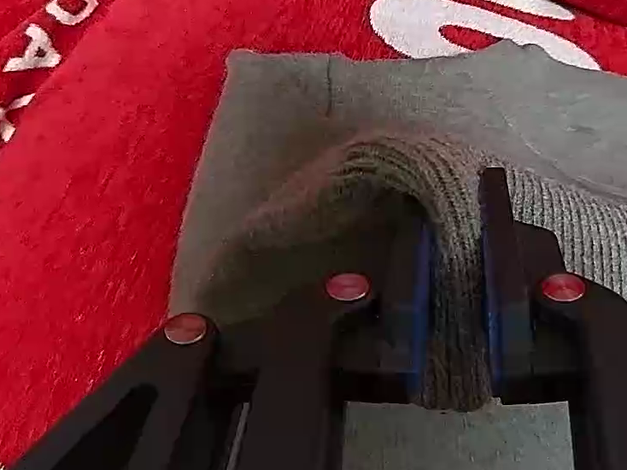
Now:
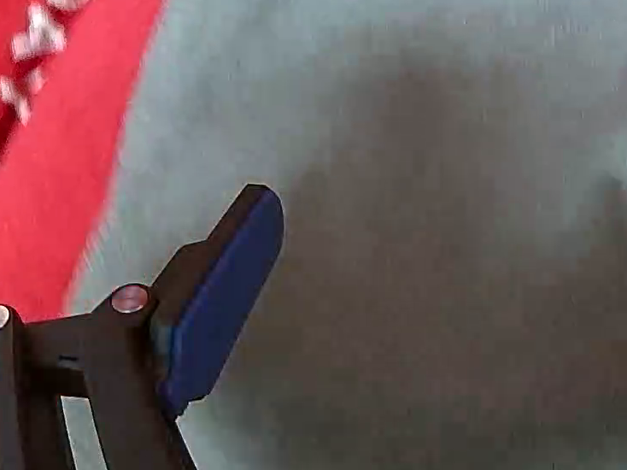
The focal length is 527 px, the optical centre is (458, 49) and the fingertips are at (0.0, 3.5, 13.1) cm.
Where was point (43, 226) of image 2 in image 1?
[33, 273]
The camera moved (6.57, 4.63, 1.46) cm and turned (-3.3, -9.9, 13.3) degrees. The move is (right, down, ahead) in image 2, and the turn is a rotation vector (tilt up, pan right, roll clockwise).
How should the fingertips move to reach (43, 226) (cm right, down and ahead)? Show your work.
Same point in image 1: (33, 273)
Lens distortion: too large to triangulate
Depth by eye ≈ 15.7 cm
Right of the camera ≈ -17.1 cm
Down from the camera ≈ 7.3 cm
From the fingertips = (right, down, depth) − fingertips = (-17.1, 7.3, 15.7) − (0.0, 3.5, 13.1) = (-17.1, 3.8, 2.6) cm
Between the fingers? no
